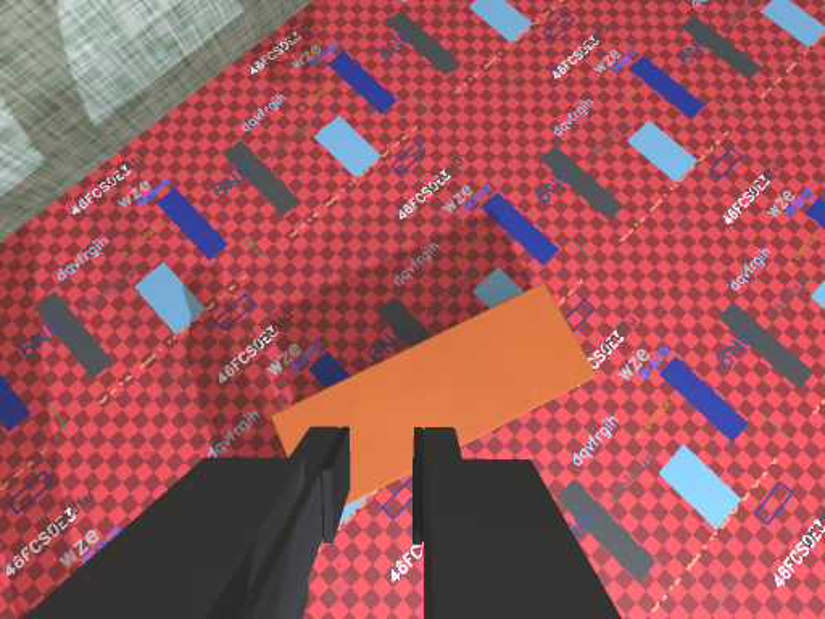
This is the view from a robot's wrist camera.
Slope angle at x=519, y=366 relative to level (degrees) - 0 degrees
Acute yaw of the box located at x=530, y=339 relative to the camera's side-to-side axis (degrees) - 26 degrees
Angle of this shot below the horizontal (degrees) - 79 degrees
